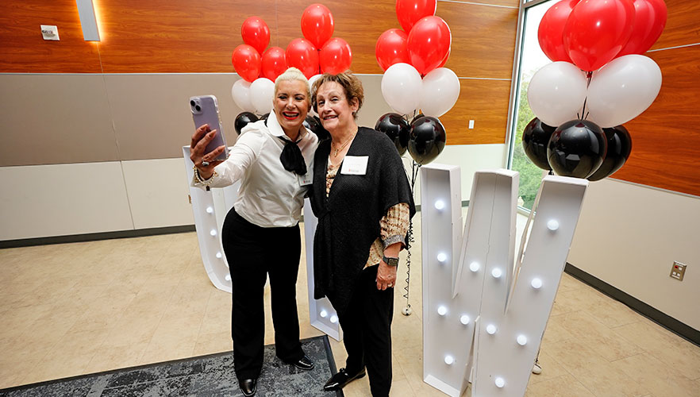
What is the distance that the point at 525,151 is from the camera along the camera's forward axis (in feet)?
6.01

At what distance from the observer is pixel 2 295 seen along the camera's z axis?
2.67 m

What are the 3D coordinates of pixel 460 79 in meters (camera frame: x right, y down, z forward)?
(1.51, -1.63, 4.30)

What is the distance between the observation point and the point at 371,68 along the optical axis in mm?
3984

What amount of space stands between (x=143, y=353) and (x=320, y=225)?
62.8 inches

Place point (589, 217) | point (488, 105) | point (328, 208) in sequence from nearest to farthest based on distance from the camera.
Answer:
point (328, 208) → point (589, 217) → point (488, 105)

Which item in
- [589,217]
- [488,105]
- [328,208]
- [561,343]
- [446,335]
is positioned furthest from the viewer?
[488,105]

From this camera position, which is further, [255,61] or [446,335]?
[255,61]

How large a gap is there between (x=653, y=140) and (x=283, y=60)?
9.55 feet

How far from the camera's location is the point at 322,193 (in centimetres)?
131

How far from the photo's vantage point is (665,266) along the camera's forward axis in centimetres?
220

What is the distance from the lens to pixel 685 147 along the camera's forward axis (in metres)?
2.09

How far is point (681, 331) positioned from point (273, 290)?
106 inches

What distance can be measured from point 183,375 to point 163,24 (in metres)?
3.43

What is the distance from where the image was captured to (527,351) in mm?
1429

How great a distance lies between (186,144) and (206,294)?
1907 millimetres

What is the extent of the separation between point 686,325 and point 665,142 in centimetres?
124

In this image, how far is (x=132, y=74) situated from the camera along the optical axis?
135 inches

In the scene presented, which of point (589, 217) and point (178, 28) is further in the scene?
point (178, 28)

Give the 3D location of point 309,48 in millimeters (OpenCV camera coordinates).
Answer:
(-326, -1224, 2559)

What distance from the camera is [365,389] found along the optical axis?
67.2 inches

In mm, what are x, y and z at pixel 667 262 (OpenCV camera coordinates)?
(2205, 444, 2186)

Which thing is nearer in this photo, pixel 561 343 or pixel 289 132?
pixel 289 132
